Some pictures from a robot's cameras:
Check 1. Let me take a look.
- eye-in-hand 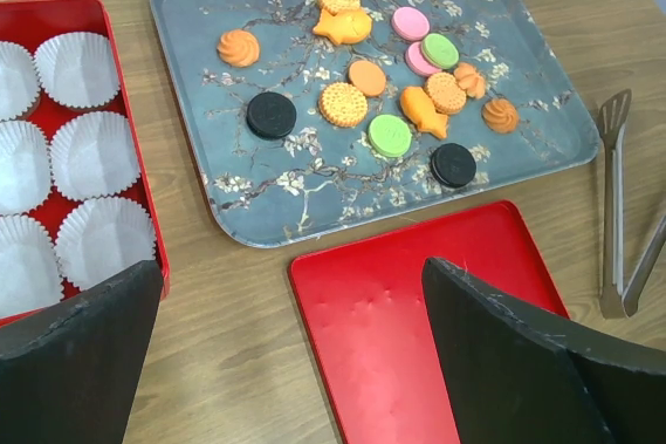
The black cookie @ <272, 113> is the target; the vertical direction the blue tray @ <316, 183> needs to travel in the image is up.
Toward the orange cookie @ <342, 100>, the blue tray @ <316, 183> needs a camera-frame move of 2.6 centimetres right, 8.2 centimetres up and 2.5 centimetres forward.
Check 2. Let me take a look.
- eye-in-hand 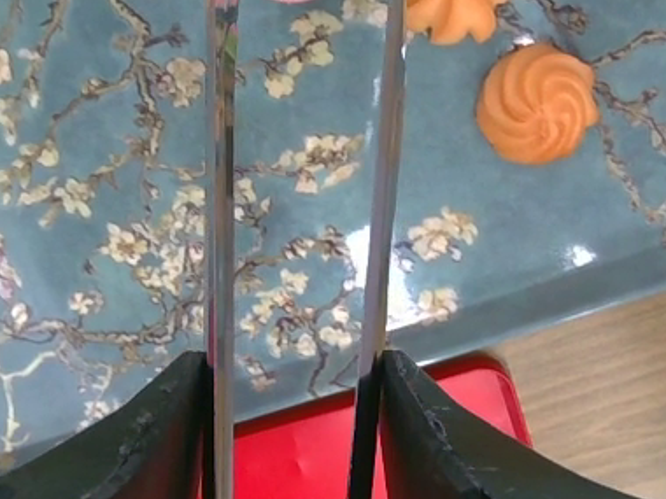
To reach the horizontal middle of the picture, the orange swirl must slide left.
